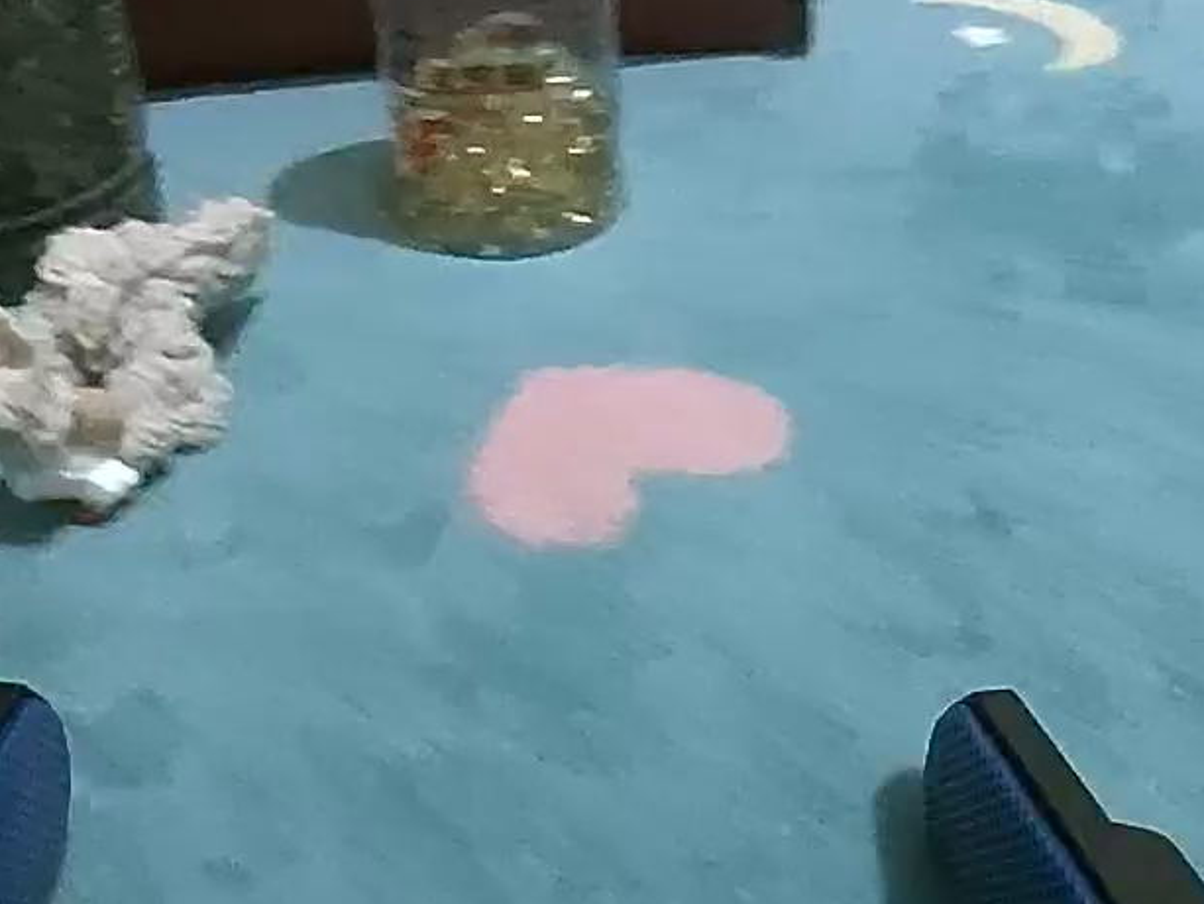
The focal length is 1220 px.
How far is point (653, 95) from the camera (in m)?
0.271
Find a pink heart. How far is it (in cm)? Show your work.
Position in the image: (629, 449)
Opposite edges: (471, 461), (789, 448)
Size in pixels = sqrt((789 - 471)^2 + (461 - 448)^2) = 318 px
Actual size: about 4.4 cm
Distance = focal length * actual size / size in pixels = 1220 * 4.4 / 318 = 16.9 cm
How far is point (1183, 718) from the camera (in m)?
0.118
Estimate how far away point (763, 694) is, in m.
0.130
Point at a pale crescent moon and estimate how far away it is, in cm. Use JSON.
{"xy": [1079, 42], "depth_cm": 28.9}
